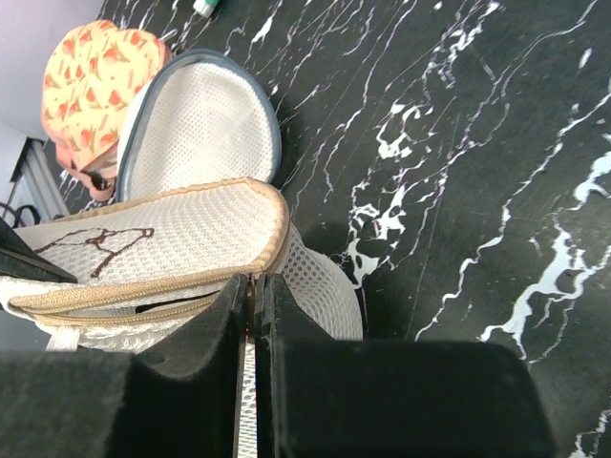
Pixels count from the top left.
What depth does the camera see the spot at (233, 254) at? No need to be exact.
Approx. 16 cm.
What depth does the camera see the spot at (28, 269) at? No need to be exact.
Approx. 15 cm.
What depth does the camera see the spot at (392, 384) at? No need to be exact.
Approx. 3 cm.
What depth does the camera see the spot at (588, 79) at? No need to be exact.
Approx. 23 cm.
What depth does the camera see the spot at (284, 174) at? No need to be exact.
Approx. 35 cm.
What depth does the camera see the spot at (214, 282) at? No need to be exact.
Approx. 15 cm.
